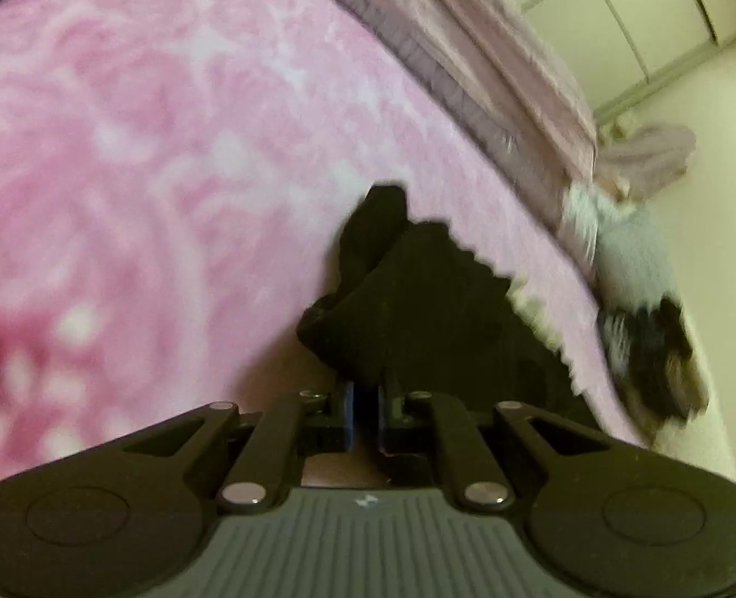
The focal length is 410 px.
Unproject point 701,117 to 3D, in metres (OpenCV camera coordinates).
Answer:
(1.806, -0.942, 1.489)

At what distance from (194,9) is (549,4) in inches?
84.74

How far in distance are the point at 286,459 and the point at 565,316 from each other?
76.7cm

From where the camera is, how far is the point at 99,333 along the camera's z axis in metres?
0.121

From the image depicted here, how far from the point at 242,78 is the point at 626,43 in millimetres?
2453

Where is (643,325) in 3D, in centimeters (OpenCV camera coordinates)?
(67.6, 7.5, 84.1)

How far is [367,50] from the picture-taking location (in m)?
0.546

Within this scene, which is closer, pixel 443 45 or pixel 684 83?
pixel 443 45

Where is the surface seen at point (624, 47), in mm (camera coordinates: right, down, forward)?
(1479, -1410, 1673)

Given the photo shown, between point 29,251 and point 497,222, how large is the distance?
0.632 meters

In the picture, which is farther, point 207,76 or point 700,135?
point 700,135

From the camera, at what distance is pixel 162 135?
0.602 ft

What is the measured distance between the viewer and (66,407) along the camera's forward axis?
10.1 cm

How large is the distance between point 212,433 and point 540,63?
32.03 inches

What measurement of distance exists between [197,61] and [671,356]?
1.010 metres

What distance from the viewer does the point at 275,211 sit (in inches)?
9.03

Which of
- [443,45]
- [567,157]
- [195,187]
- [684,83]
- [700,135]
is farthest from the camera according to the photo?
[684,83]

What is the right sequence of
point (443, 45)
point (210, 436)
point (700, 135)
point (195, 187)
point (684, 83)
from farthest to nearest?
point (684, 83)
point (700, 135)
point (443, 45)
point (195, 187)
point (210, 436)

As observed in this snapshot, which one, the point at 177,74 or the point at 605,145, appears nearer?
the point at 177,74

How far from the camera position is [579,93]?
726mm

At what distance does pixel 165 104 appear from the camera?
0.193m

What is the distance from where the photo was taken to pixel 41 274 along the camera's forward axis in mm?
109

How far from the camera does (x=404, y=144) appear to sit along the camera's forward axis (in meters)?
0.474
